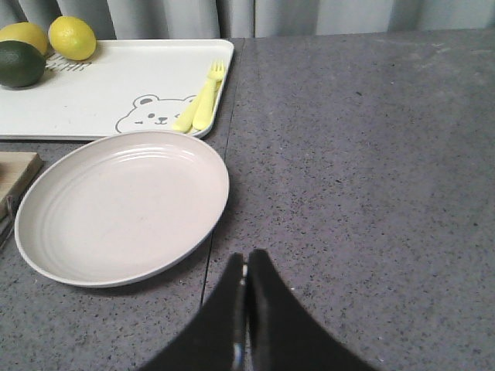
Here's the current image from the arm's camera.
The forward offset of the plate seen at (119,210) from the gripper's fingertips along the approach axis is 0.25 m.
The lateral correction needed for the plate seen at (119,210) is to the left.
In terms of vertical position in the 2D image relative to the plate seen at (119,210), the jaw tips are further down.
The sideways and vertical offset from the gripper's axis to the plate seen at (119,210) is 0.13 m to the left and 0.10 m down.
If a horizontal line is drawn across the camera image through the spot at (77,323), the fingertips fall above it.
